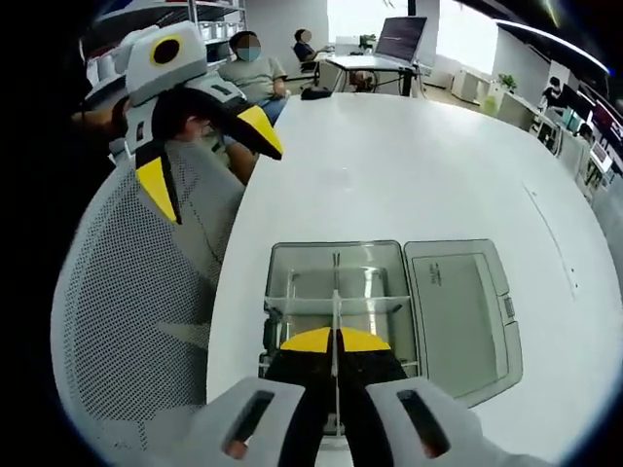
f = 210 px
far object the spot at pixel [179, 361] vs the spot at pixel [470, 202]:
the spot at pixel [470, 202]
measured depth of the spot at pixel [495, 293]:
16 centimetres
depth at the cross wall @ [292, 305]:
17 centimetres
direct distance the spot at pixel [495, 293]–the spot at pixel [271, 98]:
147 centimetres
